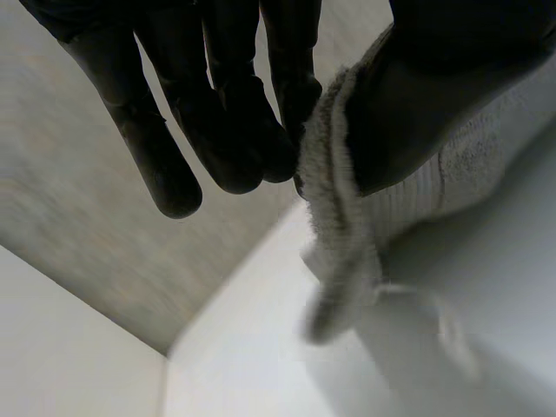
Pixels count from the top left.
How far apart are pixel (76, 234) and pixel (257, 345) in real space, point to point (cm)? No need to be exact. Write numbers in words. -> thirty-nine centimetres
Estimate depth: pixel (72, 228). (in cm) No need to be exact. Write numbers in words. -> fifty-eight centimetres
How far is pixel (344, 42) from where the picture was taken (cm)? No need to be exact. Write numbers in words. -> sixty-seven centimetres
Distance from camera to pixel (76, 234) minus distance to pixel (357, 391): what is it (cm)? No need to be exact. Write numbers in words. -> thirty-two centimetres
How far into the scene is pixel (257, 345), counting from the camera (cm)? No need to be exact. Write numbers in words. -> forty-two centimetres
For this image, determine the depth of pixel (204, 253). (in cm) No need to be exact. Write numbers in words. -> sixty-five centimetres
Please give distance of pixel (344, 42) from pixel (204, 253). (in cm) No need to be exact. Write numbers in words. -> forty-nine centimetres
please estimate depth for pixel (123, 270)
(in cm) No need to be exact. Write numbers in words. -> sixty-one centimetres
